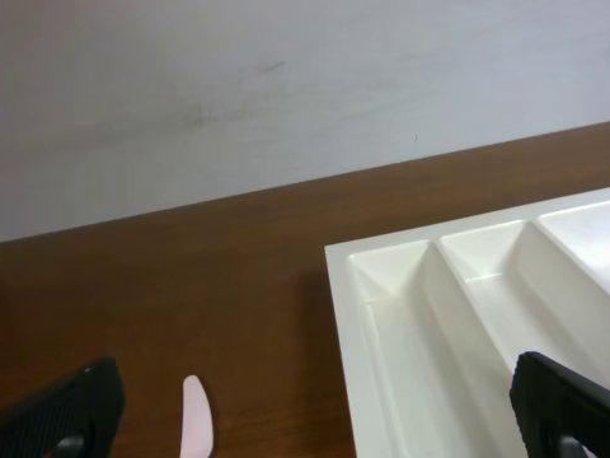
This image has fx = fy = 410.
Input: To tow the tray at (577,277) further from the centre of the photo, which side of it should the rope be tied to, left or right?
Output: Right.
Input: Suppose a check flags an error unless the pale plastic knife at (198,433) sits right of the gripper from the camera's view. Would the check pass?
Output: No.
